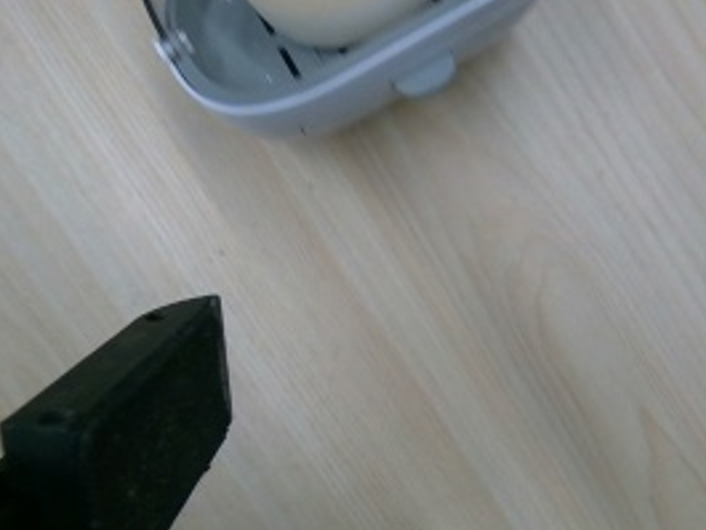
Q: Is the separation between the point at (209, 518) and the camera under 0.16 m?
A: nope
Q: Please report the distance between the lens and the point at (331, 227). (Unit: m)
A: I'd estimate 0.229 m.
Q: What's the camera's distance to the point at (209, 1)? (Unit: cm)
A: It's 20.6 cm away.
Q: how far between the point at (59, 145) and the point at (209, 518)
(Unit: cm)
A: I get 15.5 cm.
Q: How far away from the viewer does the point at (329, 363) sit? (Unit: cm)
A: Somewhere near 22.9 cm.
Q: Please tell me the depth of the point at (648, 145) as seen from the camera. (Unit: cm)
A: Maybe 21.8 cm.
